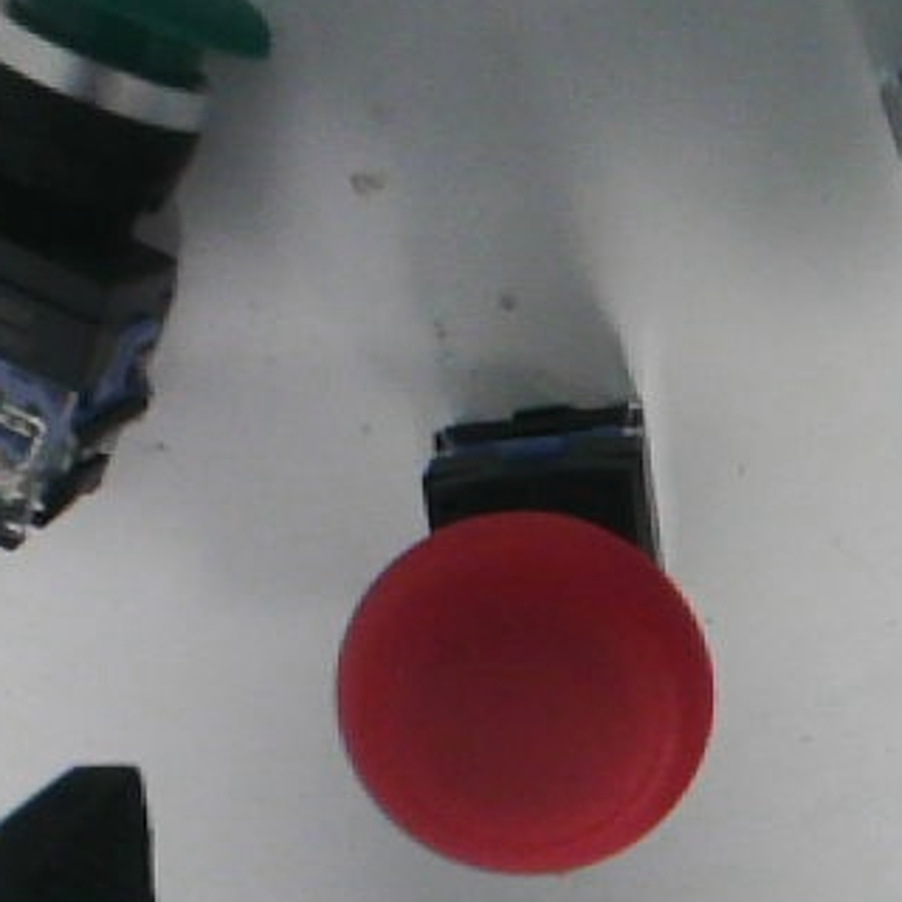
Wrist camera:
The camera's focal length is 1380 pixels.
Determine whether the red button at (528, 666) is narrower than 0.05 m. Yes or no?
Yes
